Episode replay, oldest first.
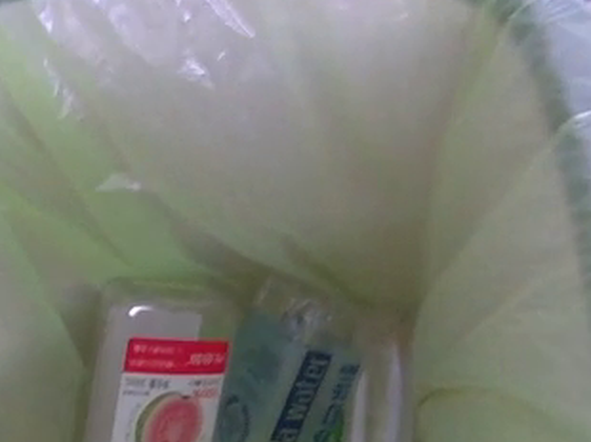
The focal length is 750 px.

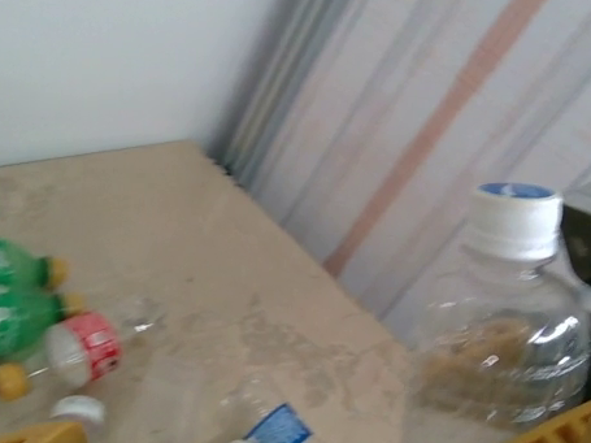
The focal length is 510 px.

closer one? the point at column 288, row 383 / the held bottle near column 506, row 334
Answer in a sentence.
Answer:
Of the two, the point at column 288, row 383 and the held bottle near column 506, row 334, the one nearest the camera is the held bottle near column 506, row 334.
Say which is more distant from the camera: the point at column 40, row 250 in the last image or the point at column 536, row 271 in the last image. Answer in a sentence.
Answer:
Comparing the point at column 536, row 271 in the last image and the point at column 40, row 250 in the last image, the more distant object is the point at column 40, row 250 in the last image.
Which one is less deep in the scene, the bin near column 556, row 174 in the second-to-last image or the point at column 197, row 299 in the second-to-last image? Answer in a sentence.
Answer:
Of the bin near column 556, row 174 in the second-to-last image and the point at column 197, row 299 in the second-to-last image, the one in front from the camera's view is the bin near column 556, row 174 in the second-to-last image.
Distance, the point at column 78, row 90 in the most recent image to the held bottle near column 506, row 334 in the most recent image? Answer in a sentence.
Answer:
Between the point at column 78, row 90 in the most recent image and the held bottle near column 506, row 334 in the most recent image, the distance is 63.7 cm.
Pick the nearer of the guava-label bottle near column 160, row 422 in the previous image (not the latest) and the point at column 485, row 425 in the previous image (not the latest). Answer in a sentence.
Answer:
Of the guava-label bottle near column 160, row 422 in the previous image (not the latest) and the point at column 485, row 425 in the previous image (not the latest), the shallower in depth is the point at column 485, row 425 in the previous image (not the latest).
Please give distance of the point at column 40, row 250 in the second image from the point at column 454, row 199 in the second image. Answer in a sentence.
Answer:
The straight-line distance between the point at column 40, row 250 in the second image and the point at column 454, row 199 in the second image is 53.7 cm.
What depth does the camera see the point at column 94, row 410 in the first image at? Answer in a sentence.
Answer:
The scene depth at the point at column 94, row 410 in the first image is 37.6 cm.
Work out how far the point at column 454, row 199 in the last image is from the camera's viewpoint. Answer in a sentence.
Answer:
The estimated depth of the point at column 454, row 199 in the last image from the camera is 72.4 cm.
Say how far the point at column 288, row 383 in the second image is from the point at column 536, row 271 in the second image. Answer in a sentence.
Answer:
The distance of the point at column 288, row 383 in the second image from the point at column 536, row 271 in the second image is about 46.7 cm.
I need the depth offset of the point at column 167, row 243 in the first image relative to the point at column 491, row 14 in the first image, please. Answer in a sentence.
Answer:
Subtracting the depth of the point at column 491, row 14 in the first image from that of the point at column 167, row 243 in the first image gives 13.4 cm.
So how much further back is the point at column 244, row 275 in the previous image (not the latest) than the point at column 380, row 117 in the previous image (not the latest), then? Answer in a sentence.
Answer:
The camera's distance to the point at column 244, row 275 in the previous image (not the latest) is greater than its distance to the point at column 380, row 117 in the previous image (not the latest) by 8.5 cm.
